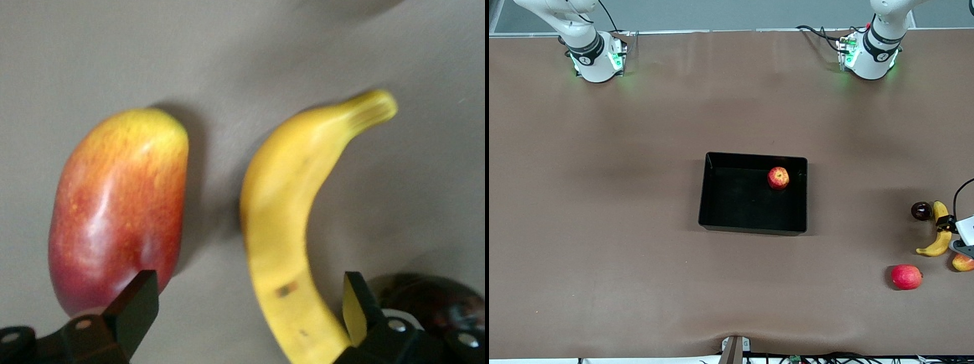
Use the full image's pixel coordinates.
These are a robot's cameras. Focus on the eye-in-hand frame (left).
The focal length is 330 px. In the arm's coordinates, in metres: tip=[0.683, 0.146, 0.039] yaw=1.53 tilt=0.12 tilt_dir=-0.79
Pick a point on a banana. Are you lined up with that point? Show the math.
Banana: at (294, 230)
Where the gripper would land: (251, 284)
Error right in the image: about 0.023 m
Error up in the image: about 0.030 m
Image right, in the arm's axes = (cos(yaw), sin(yaw)) = (cos(1.53), sin(1.53)) = (0.041, 0.999)
Image up, in the arm's axes = (-sin(yaw), cos(yaw)) = (-0.999, 0.041)
Move = error right * image right + error up * image up = 0.023 * (0.041, 0.999) + 0.030 * (-0.999, 0.041) = (-0.029, 0.024) m
New position = tip + move = (0.683, 0.146) + (-0.029, 0.024) = (0.654, 0.170) m
Length of the move = sqrt((-0.029)^2 + 0.024^2) = 0.038 m
Lined up (within 0.02 m)? 0.038 >= 0.02, so no
